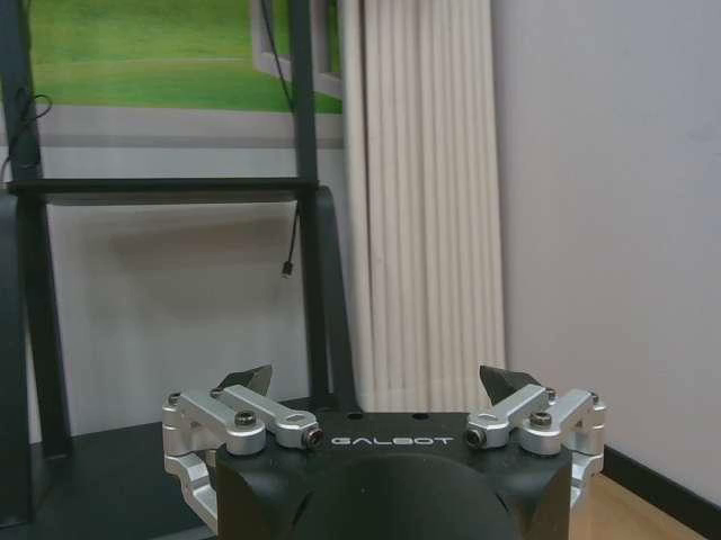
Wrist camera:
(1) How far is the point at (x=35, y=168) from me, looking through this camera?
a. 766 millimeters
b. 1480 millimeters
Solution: a
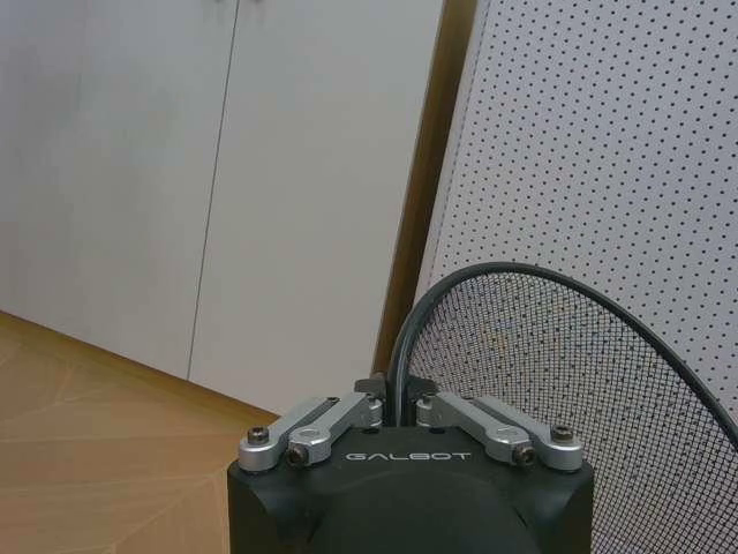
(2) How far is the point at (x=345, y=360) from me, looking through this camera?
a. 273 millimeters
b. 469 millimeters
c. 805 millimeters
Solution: c
